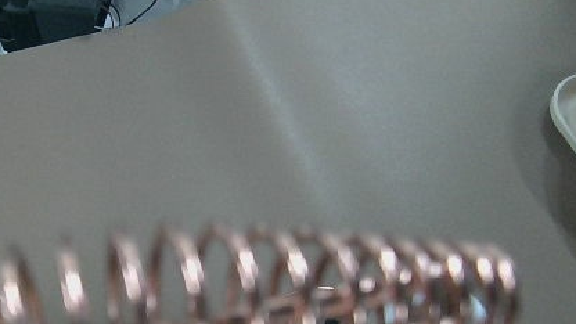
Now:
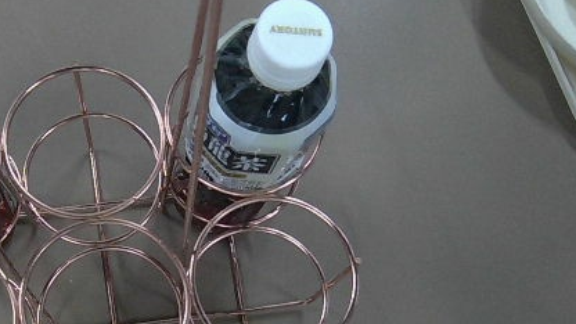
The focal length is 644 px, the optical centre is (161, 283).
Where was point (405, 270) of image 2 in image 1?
out of view
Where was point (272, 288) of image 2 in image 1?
out of view
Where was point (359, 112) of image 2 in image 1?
out of view
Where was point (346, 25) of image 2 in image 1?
[410, 229]
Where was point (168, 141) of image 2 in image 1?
out of view
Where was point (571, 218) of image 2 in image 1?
out of view
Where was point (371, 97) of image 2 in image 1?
hidden
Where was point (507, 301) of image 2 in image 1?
out of view
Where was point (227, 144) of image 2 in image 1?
out of view
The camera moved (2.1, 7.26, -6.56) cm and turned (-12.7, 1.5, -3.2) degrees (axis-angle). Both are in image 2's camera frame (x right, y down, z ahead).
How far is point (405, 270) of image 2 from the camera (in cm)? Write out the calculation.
Same point in image 1: out of view, so can't triangulate
Depth ≈ 44.9 cm
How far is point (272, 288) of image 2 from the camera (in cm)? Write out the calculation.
Same point in image 1: out of view, so can't triangulate
Depth ≈ 44.5 cm
